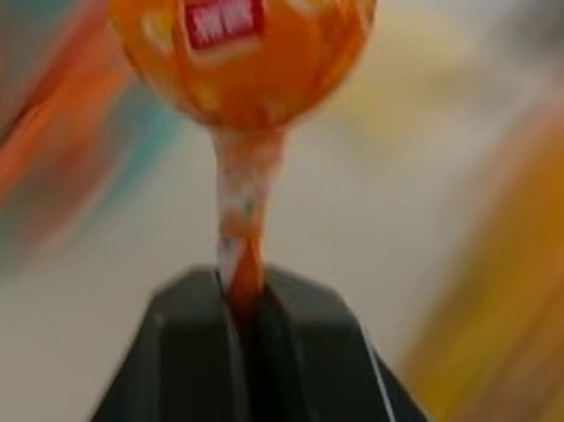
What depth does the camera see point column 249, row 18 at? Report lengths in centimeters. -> about 8.3 centimeters
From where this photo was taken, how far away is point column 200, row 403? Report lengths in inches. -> about 2.6 inches
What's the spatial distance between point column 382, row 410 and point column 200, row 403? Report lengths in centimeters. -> about 1.5 centimeters
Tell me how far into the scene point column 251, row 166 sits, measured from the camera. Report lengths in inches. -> about 3.6 inches
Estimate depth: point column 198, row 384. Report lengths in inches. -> about 2.7 inches
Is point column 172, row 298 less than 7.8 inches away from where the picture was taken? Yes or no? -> yes
